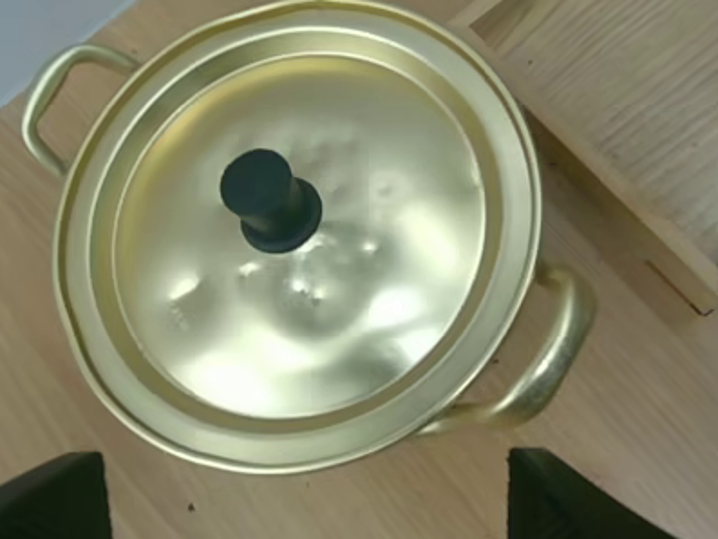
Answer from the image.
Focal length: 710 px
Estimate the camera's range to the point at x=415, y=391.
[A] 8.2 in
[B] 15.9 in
[A] 8.2 in
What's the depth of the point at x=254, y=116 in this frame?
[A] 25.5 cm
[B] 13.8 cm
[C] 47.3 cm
[A] 25.5 cm
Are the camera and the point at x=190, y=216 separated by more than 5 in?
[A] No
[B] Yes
[B] Yes
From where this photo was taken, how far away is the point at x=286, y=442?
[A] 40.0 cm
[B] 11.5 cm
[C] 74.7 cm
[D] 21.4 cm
[D] 21.4 cm
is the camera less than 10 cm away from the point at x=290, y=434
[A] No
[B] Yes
[A] No
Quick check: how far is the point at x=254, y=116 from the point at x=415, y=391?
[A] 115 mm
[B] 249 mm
[A] 115 mm
